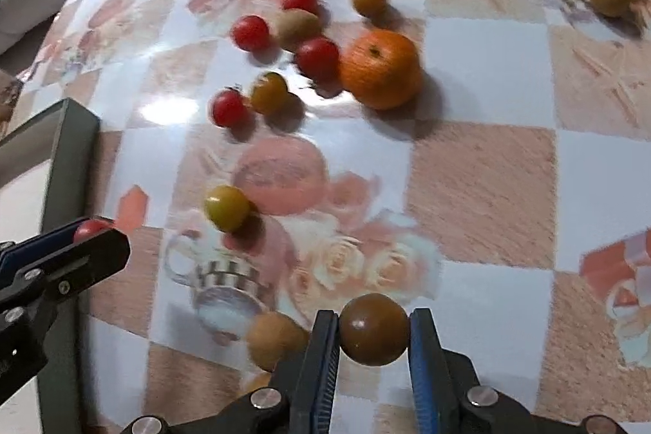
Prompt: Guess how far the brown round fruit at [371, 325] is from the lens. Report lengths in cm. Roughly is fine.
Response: 11 cm

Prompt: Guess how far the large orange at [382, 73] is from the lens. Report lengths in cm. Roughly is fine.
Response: 16 cm

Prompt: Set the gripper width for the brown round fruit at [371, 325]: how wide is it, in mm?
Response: 20 mm

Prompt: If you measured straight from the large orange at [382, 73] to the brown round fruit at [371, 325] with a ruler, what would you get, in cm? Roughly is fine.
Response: 10 cm

